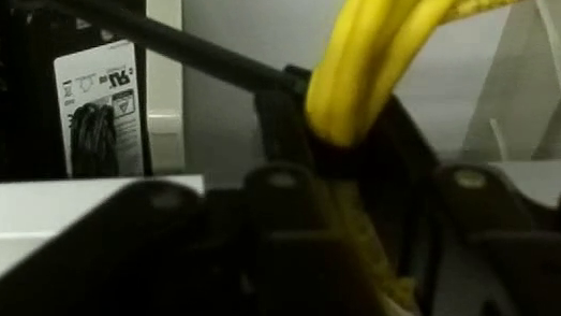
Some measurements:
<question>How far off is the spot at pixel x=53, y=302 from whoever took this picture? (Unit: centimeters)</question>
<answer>Approx. 9.5 centimeters.</answer>
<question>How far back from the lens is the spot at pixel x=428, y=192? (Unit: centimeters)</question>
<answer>Approx. 13.4 centimeters.</answer>
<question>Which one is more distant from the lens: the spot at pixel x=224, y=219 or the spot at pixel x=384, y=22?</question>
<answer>The spot at pixel x=384, y=22.</answer>
